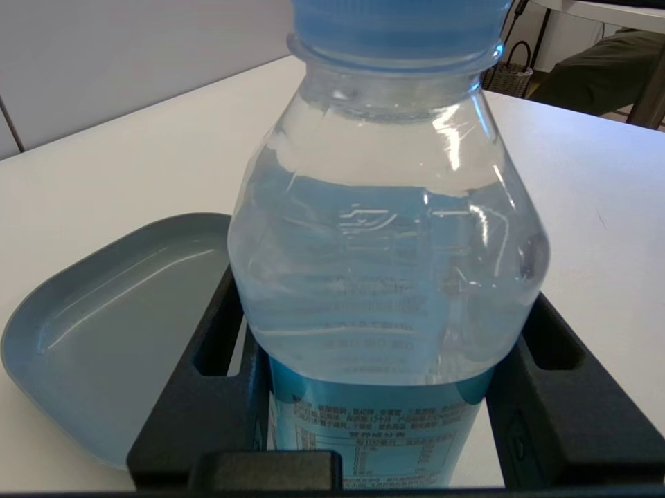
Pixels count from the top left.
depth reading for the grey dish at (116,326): 22.4 centimetres
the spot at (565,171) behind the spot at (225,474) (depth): 31.5 centimetres
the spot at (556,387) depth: 7.2 centimetres
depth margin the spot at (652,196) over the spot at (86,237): 5.6 centimetres
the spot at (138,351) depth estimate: 21.2 centimetres
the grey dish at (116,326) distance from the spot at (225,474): 19.1 centimetres
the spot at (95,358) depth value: 20.8 centimetres
